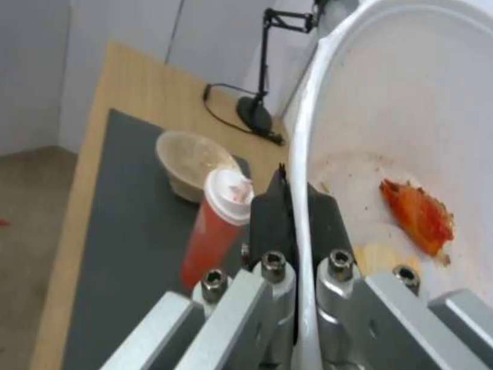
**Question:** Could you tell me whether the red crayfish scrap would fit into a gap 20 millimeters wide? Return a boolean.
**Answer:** false

